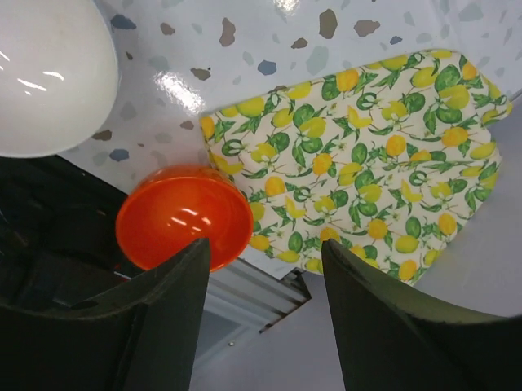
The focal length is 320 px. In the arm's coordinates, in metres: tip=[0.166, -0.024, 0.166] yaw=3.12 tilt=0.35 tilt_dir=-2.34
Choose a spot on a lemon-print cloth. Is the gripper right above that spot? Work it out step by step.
Lemon-print cloth: pixel (373, 158)
Where the gripper would land: (222, 120)
Gap right in the image: about 0.152 m
Gap up in the image: about -0.057 m
Image right, in the arm's axes = (cos(yaw), sin(yaw)) = (cos(3.12), sin(3.12)) = (-1.000, 0.022)
Image up, in the arm's axes = (-sin(yaw), cos(yaw)) = (-0.022, -1.000)
Move = gap right * image right + gap up * image up = 0.152 * (-1.000, 0.022) + (-0.057) * (-0.022, -1.000) = (-0.151, 0.060) m
Target = tip + move = (0.166, -0.024) + (-0.151, 0.060) = (0.015, 0.036) m
Length of the move = sqrt((-0.151)^2 + 0.060^2) = 0.162 m
Lined up (within 0.02 m)? 0.162 >= 0.02, so no
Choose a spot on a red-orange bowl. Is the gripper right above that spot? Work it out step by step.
Red-orange bowl: pixel (183, 204)
Where the gripper would land: (222, 120)
Gap right in the image: about -0.043 m
Gap up in the image: about -0.072 m
Image right, in the arm's axes = (cos(yaw), sin(yaw)) = (cos(3.12), sin(3.12)) = (-1.000, 0.022)
Image up, in the arm's axes = (-sin(yaw), cos(yaw)) = (-0.022, -1.000)
Move = gap right * image right + gap up * image up = -0.043 * (-1.000, 0.022) + (-0.072) * (-0.022, -1.000) = (0.045, 0.071) m
Target = tip + move = (0.166, -0.024) + (0.045, 0.071) = (0.211, 0.047) m
Length of the move = sqrt(0.045^2 + 0.071^2) = 0.084 m
Lined up (within 0.02 m)? 0.084 >= 0.02, so no
